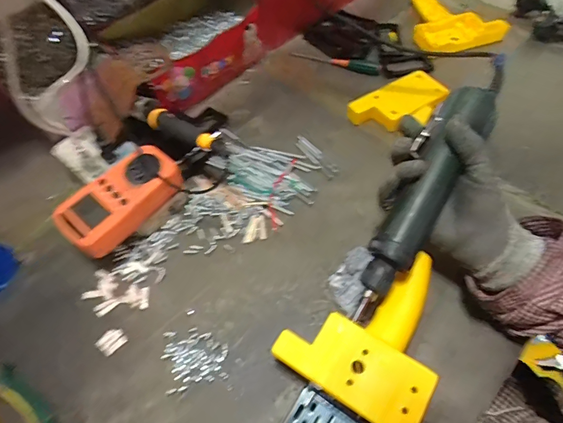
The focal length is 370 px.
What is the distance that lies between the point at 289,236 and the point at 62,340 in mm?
259

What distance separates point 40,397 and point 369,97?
1.643ft

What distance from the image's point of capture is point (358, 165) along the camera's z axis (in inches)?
18.64

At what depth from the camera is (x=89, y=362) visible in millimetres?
367

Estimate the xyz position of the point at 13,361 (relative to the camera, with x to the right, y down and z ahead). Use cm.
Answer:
(-26.6, 14.9, 37.1)

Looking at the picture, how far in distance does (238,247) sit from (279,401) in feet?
0.537

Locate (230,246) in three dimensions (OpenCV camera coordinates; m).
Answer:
(-0.058, 0.040, 0.425)

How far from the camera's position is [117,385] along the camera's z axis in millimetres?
355

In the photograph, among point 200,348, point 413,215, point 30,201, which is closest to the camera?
point 413,215

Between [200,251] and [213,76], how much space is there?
0.884ft

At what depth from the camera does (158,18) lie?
0.580 m

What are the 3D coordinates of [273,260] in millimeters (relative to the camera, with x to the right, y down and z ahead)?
(-9, 54, 416)

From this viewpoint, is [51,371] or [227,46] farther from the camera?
[227,46]

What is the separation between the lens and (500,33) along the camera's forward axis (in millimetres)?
575

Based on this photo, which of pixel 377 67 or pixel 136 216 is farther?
pixel 377 67

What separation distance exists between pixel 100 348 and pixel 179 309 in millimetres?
84

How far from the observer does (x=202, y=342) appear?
1.212ft

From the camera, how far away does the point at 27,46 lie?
1.825 feet

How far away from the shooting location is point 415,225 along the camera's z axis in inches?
12.68

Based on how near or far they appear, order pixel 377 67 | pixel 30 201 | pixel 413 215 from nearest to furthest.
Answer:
pixel 413 215, pixel 30 201, pixel 377 67

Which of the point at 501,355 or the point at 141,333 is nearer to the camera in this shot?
the point at 501,355

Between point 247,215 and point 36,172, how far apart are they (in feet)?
1.066

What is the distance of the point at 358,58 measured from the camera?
57.4 centimetres
